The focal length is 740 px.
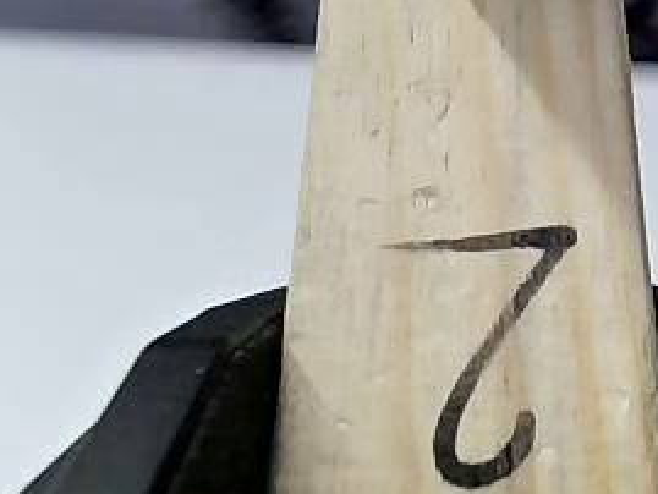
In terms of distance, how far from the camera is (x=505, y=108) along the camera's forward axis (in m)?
0.09

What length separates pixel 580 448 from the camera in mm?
72

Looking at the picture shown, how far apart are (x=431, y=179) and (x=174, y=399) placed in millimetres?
38

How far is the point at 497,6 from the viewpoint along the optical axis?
0.10 metres

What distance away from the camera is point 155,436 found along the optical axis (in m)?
0.07

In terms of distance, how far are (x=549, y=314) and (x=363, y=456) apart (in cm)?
2.4

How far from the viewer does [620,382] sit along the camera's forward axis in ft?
0.24

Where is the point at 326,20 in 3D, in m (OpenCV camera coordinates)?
(0.000, -0.030, 0.101)

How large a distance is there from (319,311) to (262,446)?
0.61 inches

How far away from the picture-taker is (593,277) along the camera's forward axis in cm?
7.9

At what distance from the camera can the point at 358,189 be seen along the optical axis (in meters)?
0.09

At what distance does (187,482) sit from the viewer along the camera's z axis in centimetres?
6.4

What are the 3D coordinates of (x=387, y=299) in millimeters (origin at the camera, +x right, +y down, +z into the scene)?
(7, 6, 83)

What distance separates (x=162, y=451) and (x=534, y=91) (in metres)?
0.06

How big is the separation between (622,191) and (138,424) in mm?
57

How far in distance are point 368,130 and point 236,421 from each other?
0.04 metres

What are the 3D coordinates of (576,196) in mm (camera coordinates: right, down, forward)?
(29, -6, 83)

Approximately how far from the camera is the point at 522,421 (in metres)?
0.07
